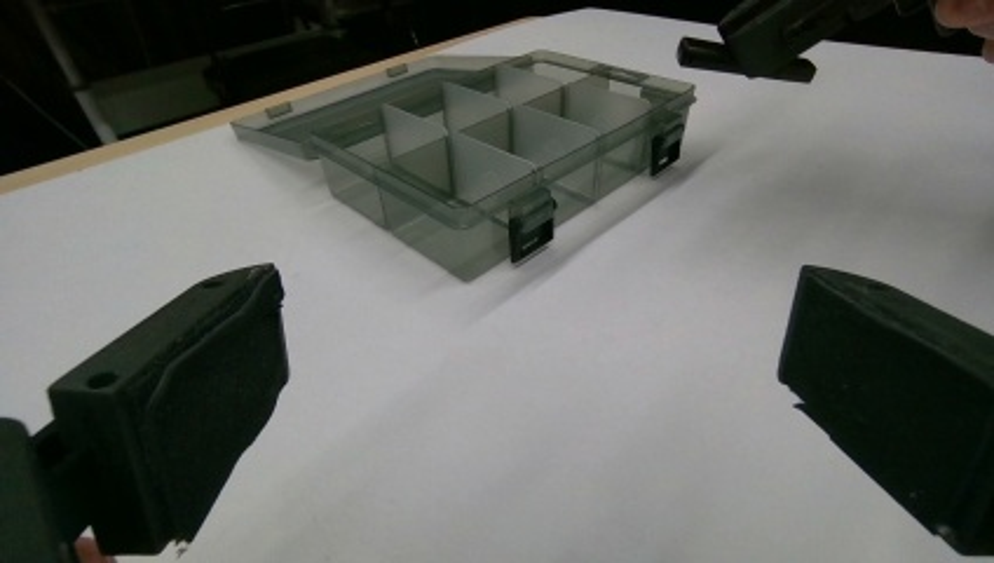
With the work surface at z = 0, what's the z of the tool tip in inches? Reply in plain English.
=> The fingertips are 2.9 inches off the work surface.
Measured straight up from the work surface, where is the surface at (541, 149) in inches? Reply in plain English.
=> Measured up from the work surface, the surface at (541, 149) is at 1.0 inches.
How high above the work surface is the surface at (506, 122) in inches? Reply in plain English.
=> Measured up from the work surface, the surface at (506, 122) is at 1.4 inches.
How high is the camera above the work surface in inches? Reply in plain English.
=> The lens's height over the work surface is 5.8 inches.
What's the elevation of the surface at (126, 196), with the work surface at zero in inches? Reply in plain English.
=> Relative to the work surface, the height of the surface at (126, 196) is 0.0 inches.
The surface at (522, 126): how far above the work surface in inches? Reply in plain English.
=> The surface at (522, 126) is 1.4 inches above the work surface.
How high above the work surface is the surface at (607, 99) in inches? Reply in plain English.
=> Relative to the work surface, the height of the surface at (607, 99) is 1.7 inches.
